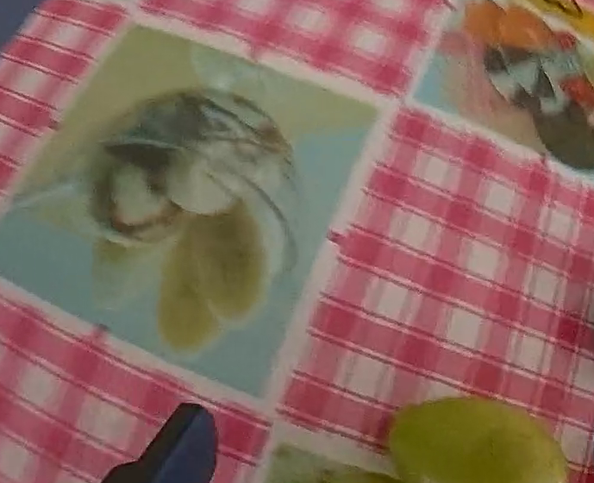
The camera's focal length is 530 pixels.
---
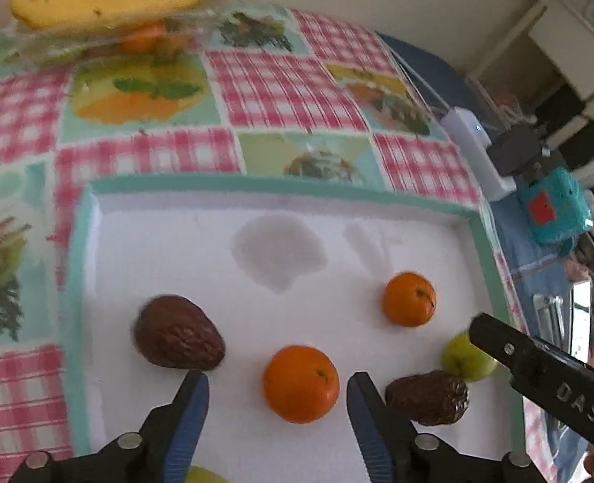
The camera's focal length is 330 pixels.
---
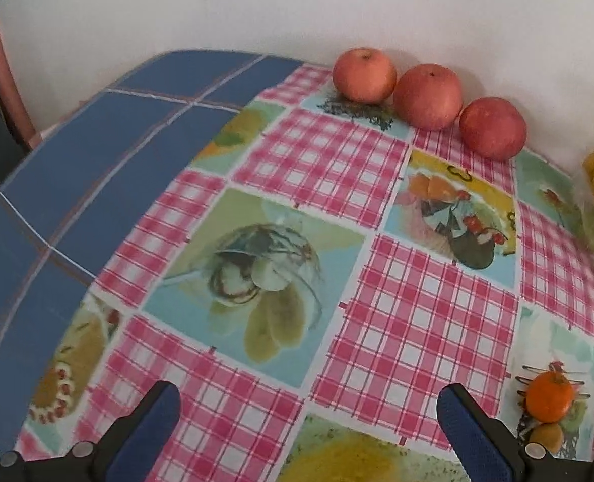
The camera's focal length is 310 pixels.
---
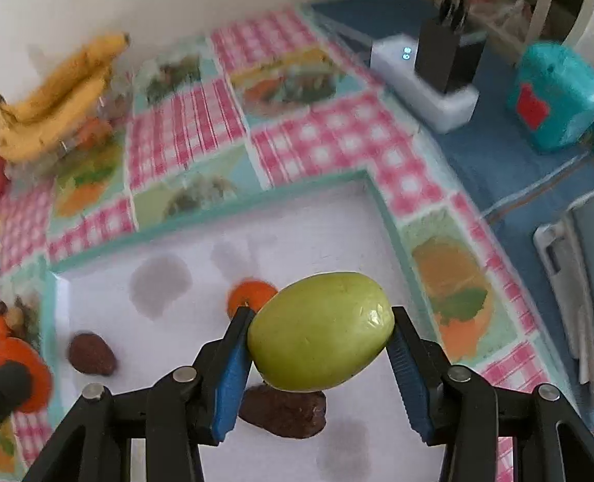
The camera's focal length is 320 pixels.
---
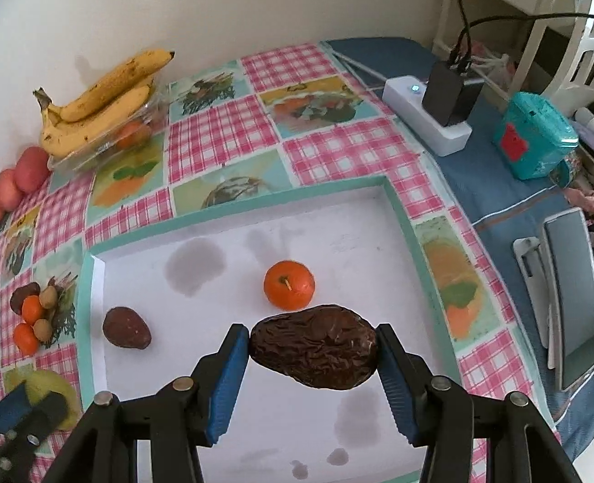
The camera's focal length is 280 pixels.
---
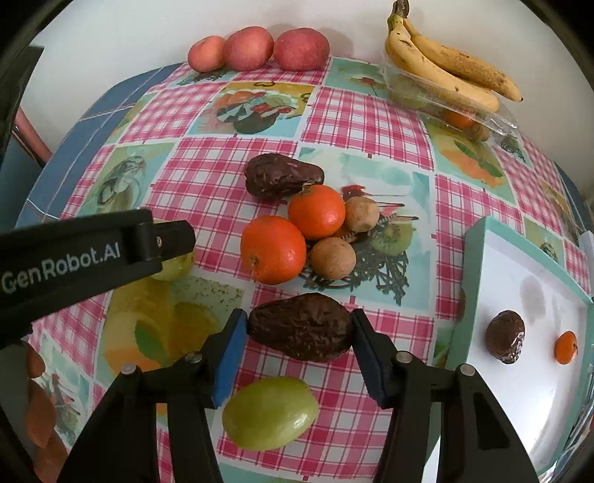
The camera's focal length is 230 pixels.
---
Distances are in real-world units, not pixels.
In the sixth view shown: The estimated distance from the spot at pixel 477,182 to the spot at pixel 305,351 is 22.3 centimeters.
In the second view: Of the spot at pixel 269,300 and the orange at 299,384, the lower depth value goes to the orange at 299,384.
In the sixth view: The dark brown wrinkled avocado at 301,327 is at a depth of 10.1 centimeters.
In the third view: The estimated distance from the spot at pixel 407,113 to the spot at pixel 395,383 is 27.0 centimeters.
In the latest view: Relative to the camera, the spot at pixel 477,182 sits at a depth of 16.6 centimeters.
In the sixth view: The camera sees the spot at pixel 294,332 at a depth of 10.1 centimeters.
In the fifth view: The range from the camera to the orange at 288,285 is 18.9 centimeters.
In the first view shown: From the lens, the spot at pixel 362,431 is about 15.7 centimeters away.
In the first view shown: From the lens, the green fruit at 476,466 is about 12.5 centimeters away.
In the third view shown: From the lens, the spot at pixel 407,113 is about 30.0 centimeters away.
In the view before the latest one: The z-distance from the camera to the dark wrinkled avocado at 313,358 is 9.8 centimeters.
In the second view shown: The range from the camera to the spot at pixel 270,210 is 21.2 centimeters.
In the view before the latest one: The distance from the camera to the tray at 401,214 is 21.3 centimeters.
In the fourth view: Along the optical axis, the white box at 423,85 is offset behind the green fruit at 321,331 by 14.9 centimeters.
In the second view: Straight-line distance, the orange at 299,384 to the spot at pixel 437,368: 12.7 centimeters.
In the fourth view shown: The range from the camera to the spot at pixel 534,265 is 19.5 centimeters.
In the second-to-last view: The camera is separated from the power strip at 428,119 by 25.9 centimeters.
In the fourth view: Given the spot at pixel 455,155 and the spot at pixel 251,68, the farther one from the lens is the spot at pixel 251,68.
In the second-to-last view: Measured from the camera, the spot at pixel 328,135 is 27.7 centimeters away.
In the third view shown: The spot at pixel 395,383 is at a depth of 16.3 centimeters.
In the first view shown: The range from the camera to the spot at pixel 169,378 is 16.0 centimeters.
